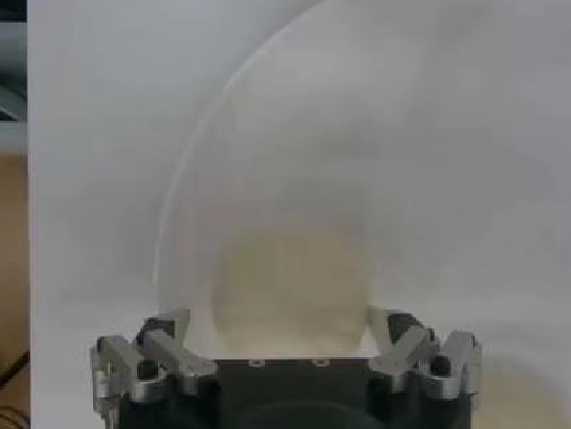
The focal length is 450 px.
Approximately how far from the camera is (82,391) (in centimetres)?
24.5

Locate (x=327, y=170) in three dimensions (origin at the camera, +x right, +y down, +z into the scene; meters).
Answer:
(0.022, -0.023, 0.234)

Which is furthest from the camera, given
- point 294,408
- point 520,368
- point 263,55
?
point 520,368

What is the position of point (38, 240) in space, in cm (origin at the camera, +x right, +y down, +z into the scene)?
(-13.8, 1.5, 23.8)

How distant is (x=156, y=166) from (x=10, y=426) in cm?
108.9

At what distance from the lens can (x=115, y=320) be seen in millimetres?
242

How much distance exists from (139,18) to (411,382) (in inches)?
8.48

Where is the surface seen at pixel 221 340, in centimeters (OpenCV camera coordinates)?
(-3.6, 7.1, 24.7)

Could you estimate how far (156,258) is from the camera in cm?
23.1

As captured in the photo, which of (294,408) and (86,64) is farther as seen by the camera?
(86,64)

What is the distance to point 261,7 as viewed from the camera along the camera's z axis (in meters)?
0.23

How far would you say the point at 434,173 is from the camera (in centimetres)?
23.6

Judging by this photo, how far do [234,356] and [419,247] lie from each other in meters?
0.12

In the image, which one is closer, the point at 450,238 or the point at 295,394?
the point at 295,394

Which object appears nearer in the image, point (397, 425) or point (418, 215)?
point (397, 425)

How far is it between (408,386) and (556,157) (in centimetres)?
15.4

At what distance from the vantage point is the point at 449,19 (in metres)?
0.22

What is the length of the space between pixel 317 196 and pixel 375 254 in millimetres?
44

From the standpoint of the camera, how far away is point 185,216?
0.23 meters

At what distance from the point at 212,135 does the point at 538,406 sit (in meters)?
0.23

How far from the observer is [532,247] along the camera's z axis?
241mm

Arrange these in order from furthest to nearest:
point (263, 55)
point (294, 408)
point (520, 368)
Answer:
point (520, 368)
point (263, 55)
point (294, 408)

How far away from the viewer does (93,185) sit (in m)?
0.24
